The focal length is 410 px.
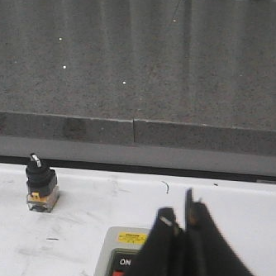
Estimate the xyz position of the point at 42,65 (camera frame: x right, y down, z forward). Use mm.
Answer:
(-159, -123, 698)

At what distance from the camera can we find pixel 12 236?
0.512 metres

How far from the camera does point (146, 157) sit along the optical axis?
59.5 centimetres

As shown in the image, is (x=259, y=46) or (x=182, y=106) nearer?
(x=182, y=106)

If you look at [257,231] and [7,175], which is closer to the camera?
[257,231]

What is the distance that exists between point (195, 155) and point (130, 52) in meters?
0.261

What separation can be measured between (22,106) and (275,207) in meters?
0.372

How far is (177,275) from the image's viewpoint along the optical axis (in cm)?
8.5

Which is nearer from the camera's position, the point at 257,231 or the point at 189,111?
the point at 257,231

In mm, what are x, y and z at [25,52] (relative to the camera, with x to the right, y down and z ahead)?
(-197, -152, 742)

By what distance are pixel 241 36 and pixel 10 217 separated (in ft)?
1.811

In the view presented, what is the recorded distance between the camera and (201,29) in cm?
84.7

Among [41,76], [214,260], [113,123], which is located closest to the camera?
[214,260]

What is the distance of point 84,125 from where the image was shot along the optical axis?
0.560 meters

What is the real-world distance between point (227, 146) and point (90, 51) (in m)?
0.338

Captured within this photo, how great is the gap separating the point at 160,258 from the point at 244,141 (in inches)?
18.51

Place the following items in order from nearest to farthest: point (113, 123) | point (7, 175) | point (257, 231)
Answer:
1. point (257, 231)
2. point (113, 123)
3. point (7, 175)

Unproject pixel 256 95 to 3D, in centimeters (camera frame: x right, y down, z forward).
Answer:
(17.9, -6.4, 60.0)

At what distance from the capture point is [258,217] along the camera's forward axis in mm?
520

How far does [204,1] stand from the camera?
3.349 feet

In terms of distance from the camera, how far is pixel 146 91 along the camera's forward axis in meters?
0.615

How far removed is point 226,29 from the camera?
0.842 meters
